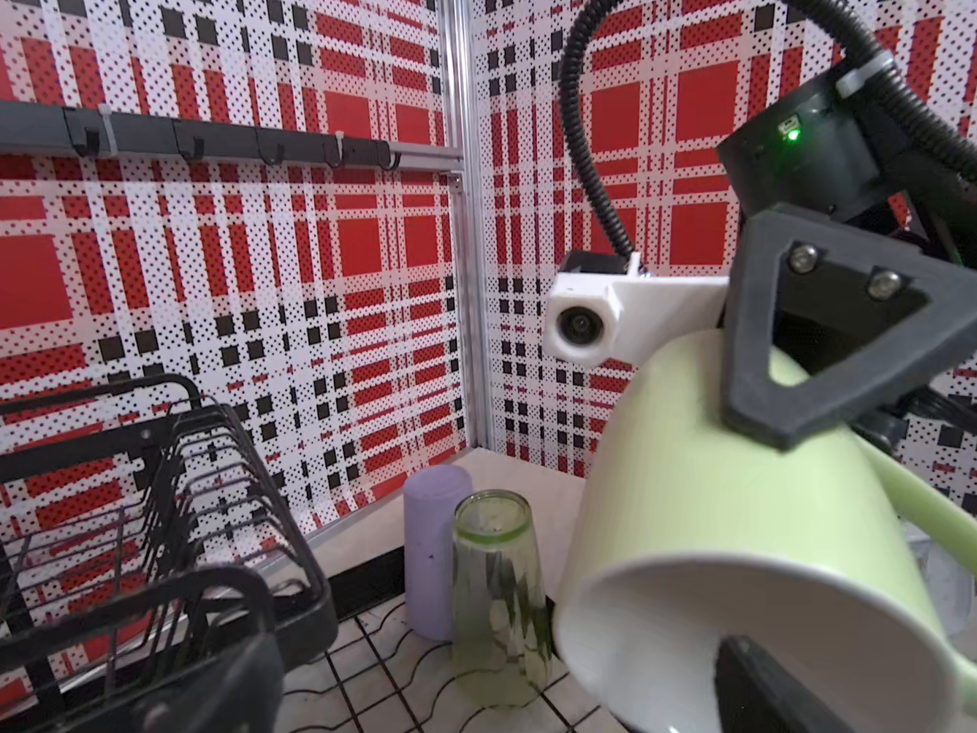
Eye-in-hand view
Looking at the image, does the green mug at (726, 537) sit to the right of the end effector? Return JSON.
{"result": true}
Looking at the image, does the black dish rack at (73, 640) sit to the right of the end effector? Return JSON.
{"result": false}
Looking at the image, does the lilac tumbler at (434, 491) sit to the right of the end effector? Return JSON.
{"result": false}
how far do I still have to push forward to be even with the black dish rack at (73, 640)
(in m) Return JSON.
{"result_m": 0.022}
